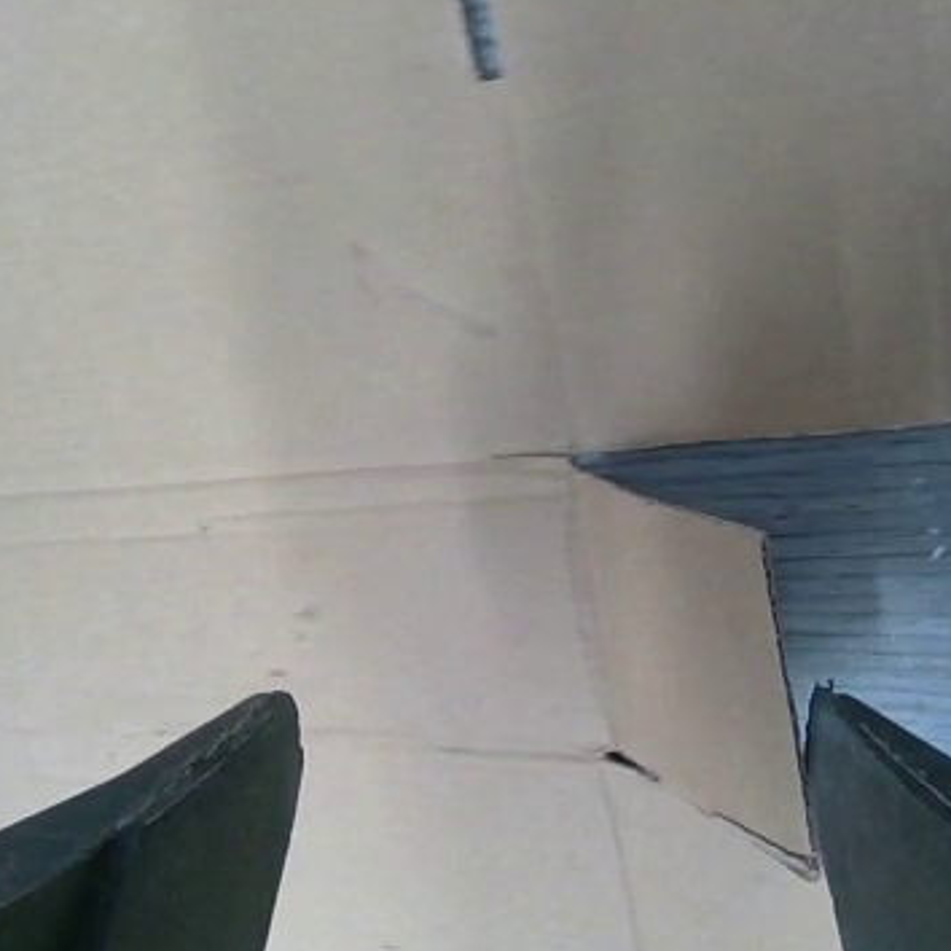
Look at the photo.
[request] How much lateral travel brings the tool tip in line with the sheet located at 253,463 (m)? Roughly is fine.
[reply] 0.06 meters to the left
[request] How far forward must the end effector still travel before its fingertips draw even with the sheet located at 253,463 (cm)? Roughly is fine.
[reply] ~7 centimeters
